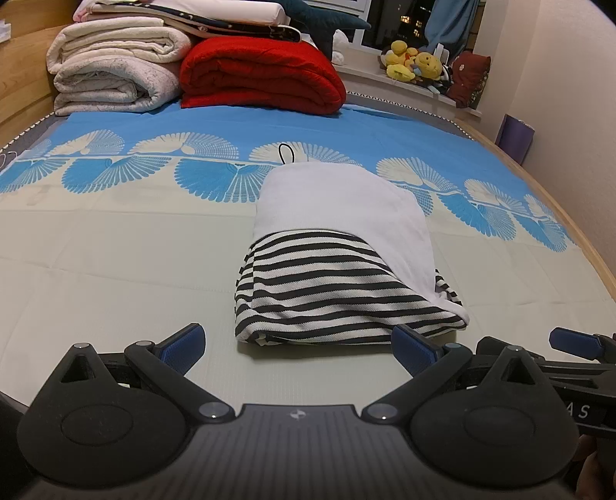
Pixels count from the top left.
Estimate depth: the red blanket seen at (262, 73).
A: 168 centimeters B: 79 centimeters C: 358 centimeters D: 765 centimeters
B
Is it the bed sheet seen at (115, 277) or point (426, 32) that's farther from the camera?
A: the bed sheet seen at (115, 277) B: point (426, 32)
B
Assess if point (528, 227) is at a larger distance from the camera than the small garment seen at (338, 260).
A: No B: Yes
B
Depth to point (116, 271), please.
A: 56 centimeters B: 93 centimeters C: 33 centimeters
C
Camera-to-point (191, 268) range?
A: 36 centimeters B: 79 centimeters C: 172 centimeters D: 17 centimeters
A
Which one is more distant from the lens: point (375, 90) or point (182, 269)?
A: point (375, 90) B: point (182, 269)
A
